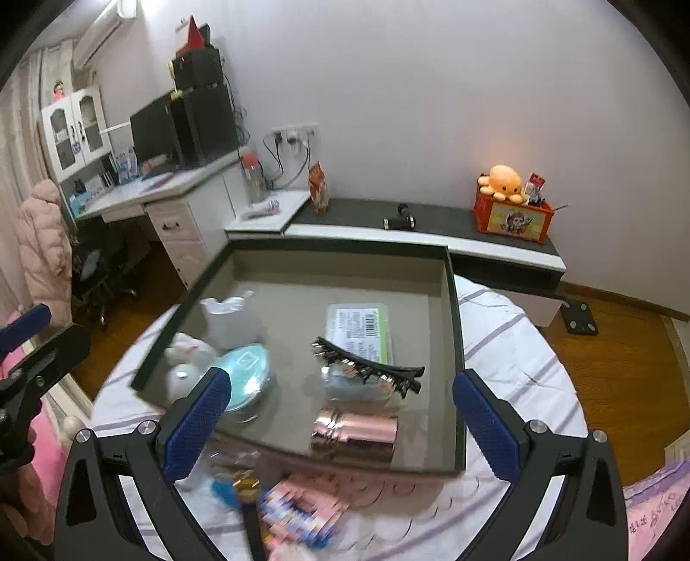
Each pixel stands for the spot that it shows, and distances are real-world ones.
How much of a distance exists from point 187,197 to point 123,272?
1.032 m

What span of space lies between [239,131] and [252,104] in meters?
0.163

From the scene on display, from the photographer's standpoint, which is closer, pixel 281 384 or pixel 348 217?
pixel 281 384

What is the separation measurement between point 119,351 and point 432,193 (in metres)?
1.940

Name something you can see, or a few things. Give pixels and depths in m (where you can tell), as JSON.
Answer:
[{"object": "green-labelled clear box", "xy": [358, 328]}, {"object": "rose-gold cylinder", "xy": [355, 434], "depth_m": 0.156}, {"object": "pink packet", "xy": [301, 505], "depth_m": 0.136}, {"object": "black hair clip", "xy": [366, 367], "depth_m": 0.194}]

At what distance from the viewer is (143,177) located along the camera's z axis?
4.099 ft

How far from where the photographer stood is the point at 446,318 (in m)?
0.249

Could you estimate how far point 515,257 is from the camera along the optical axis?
827 mm

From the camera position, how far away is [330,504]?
140 mm

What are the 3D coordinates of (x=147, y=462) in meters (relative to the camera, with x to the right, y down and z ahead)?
(-0.052, 0.045, 0.047)

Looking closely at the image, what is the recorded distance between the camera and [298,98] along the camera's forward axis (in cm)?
95.3

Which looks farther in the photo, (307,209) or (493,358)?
(307,209)

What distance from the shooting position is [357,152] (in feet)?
3.543

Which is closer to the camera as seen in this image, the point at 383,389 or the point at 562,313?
the point at 383,389

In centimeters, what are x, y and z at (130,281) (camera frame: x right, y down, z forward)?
(-170.7, -12.0, 166.6)

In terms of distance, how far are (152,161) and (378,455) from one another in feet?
6.650

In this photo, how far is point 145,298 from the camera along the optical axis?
4.905 ft

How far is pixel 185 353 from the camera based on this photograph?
21.2cm
